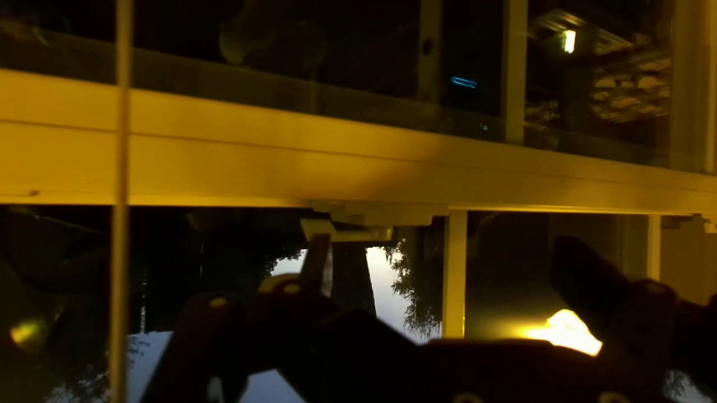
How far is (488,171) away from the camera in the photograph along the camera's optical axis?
20.7 cm

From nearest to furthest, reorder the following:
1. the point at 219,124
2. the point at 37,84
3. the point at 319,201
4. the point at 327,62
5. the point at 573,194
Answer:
the point at 37,84 < the point at 219,124 < the point at 319,201 < the point at 327,62 < the point at 573,194

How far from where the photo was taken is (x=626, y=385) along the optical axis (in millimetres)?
72

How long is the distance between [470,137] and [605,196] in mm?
127

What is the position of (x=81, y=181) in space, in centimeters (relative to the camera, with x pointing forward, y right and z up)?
(12.0, -8.1, 0.6)

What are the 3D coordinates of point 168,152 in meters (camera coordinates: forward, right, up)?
(0.131, -0.062, 0.016)

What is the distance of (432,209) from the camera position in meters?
0.193

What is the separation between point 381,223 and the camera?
0.183 m

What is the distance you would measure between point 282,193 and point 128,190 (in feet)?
0.162

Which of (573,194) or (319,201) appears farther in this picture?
(573,194)

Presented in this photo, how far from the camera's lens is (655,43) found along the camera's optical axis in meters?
0.349

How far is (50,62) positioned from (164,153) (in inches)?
2.12

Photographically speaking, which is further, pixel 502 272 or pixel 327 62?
pixel 502 272

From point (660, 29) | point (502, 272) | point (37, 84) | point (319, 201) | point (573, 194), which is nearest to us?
point (37, 84)

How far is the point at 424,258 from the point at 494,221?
0.062m

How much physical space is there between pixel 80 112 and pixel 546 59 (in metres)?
0.253

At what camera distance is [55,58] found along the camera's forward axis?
14.1 centimetres

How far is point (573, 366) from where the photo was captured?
87mm

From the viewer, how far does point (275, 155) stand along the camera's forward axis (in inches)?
5.86

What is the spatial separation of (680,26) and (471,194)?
0.327 metres

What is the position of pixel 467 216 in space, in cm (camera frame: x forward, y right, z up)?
(26.3, 6.8, -0.8)

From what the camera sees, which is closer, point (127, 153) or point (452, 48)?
point (127, 153)

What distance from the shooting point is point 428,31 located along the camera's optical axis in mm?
225
